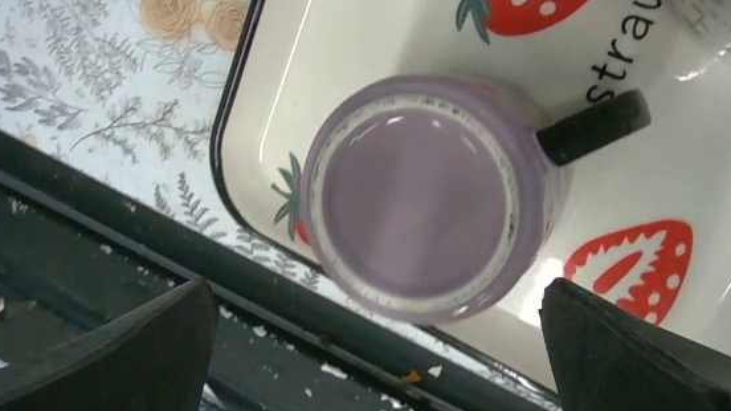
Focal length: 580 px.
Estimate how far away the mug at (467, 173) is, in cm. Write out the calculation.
Real size ≈ 7.4 cm
Edges: (364, 88), (546, 238)
Size in pixels = √((546 − 364)² + (238 − 88)²) = 236 px
Depth = focal length × real size / size in pixels = 580 × 7.4 / 236 = 18.2 cm
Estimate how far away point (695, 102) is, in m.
0.225
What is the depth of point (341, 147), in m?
0.188
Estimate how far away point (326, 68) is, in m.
0.276
